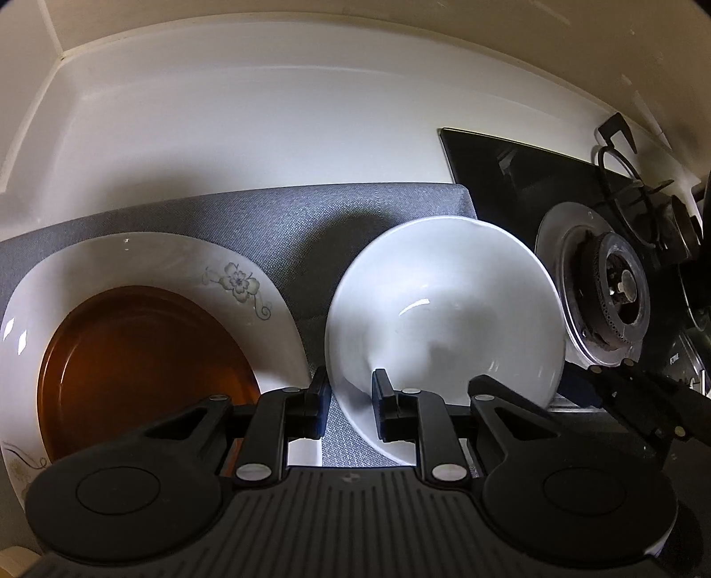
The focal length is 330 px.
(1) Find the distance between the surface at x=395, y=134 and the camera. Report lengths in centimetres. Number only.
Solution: 25.7
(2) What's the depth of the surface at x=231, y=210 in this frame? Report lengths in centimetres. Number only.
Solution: 20.0
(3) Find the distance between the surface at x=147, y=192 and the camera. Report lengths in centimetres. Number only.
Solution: 19.6
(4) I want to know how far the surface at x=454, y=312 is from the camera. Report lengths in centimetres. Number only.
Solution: 17.6
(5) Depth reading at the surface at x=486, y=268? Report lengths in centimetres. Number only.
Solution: 16.0
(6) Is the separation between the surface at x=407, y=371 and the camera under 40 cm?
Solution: yes
